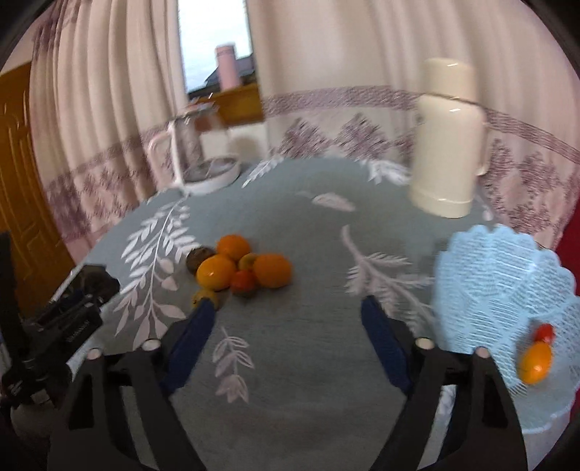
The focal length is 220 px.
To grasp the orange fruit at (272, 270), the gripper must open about 0.039m.
